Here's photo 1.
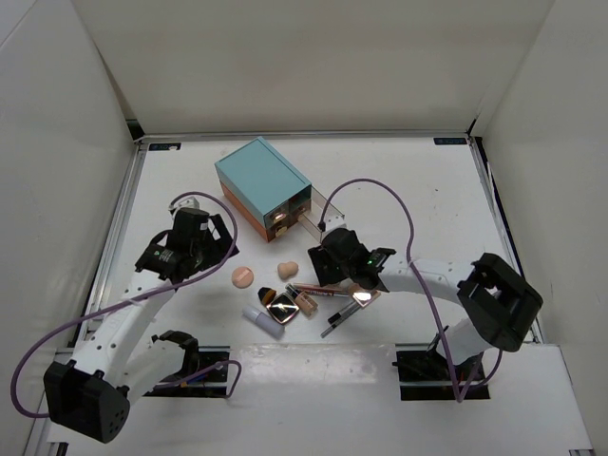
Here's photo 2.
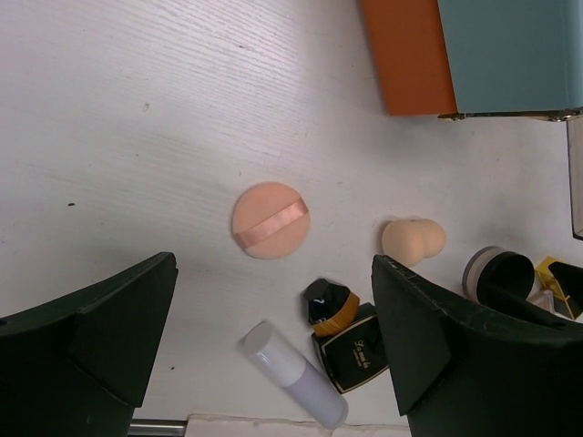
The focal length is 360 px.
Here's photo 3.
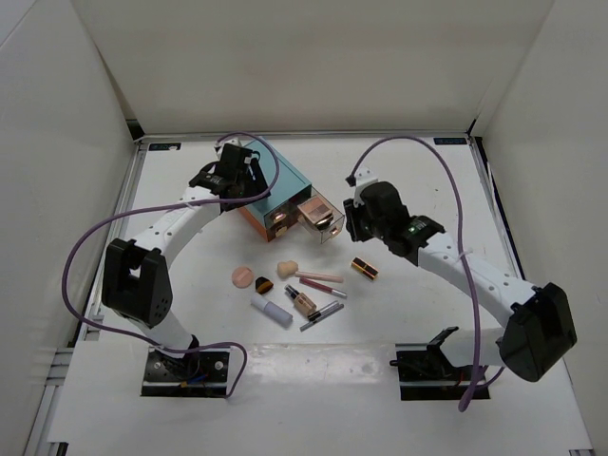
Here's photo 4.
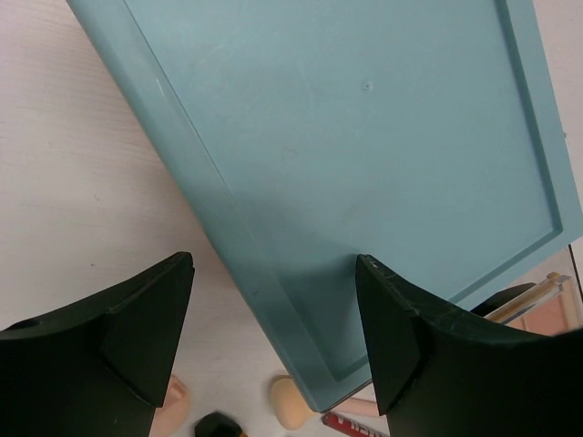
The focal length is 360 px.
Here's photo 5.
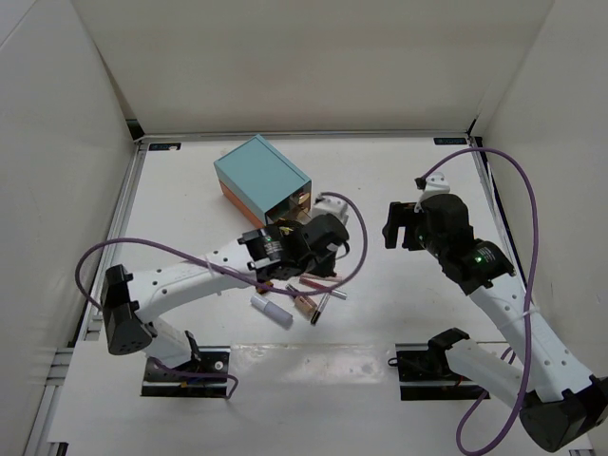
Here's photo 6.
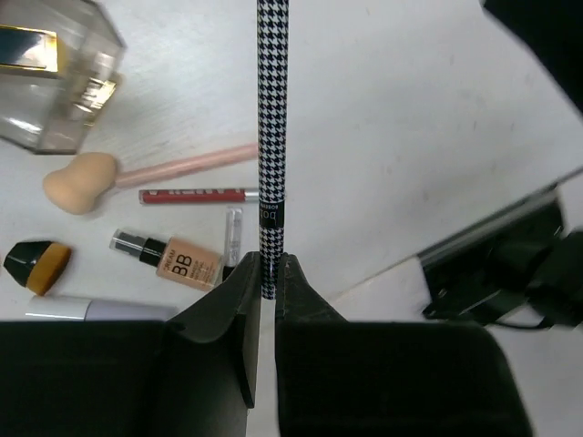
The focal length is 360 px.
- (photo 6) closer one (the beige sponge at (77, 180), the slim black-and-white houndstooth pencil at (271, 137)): The slim black-and-white houndstooth pencil
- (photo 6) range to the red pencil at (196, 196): 32.4 centimeters
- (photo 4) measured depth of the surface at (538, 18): 31.8 centimeters
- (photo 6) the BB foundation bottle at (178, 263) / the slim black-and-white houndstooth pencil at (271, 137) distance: 21.7 centimeters
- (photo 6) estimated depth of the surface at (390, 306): 39.6 centimeters
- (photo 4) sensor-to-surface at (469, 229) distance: 16.2 centimeters
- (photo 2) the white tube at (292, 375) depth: 28.6 centimeters
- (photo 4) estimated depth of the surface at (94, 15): 10.5 centimeters
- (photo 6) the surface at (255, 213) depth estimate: 34.8 centimeters
